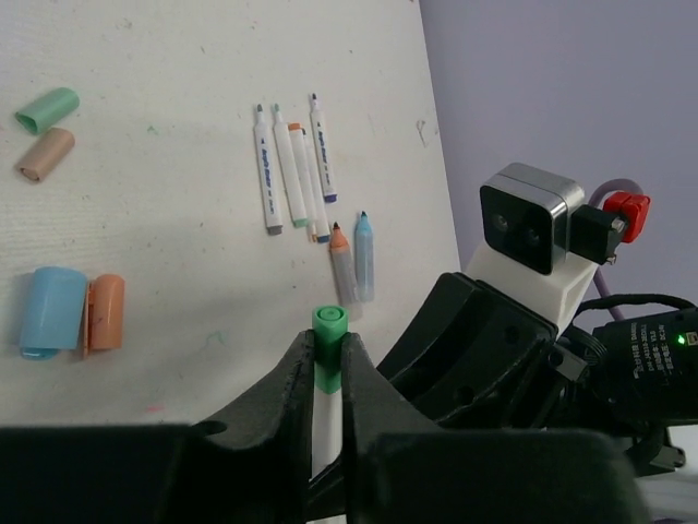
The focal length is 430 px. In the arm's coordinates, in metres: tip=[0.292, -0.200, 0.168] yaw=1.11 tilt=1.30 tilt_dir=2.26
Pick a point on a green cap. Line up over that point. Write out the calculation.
Green cap: pixel (329, 319)
Spot straight below the gripper: (118, 345)
Error right in the image ~ -0.010 m (measured parallel to the ground, though from here the point appears right of the landing spot)
Error up in the image ~ 0.004 m
Image right, in the arm's axes = (cos(yaw), sin(yaw)) = (cos(1.11), sin(1.11)) = (0.445, 0.896)
Image up, in the arm's axes = (-sin(yaw), cos(yaw)) = (-0.896, 0.445)
Move = error right * image right + error up * image up = -0.010 * (0.445, 0.896) + 0.004 * (-0.896, 0.445) = (-0.008, -0.007) m
Target = tip + move = (0.292, -0.200) + (-0.008, -0.007) = (0.284, -0.207) m
Length of the move = sqrt((-0.008)**2 + (-0.007)**2) = 0.011 m
Lined up before moving (within 0.02 m)? 0.011 < 0.02, so yes
